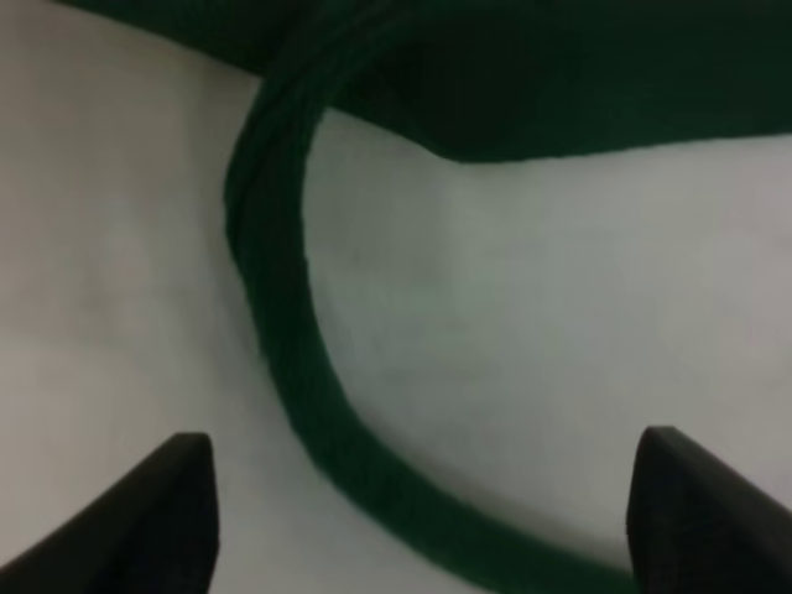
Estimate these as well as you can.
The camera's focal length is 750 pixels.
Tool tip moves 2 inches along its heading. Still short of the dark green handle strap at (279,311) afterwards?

yes

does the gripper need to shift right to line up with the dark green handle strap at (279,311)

no

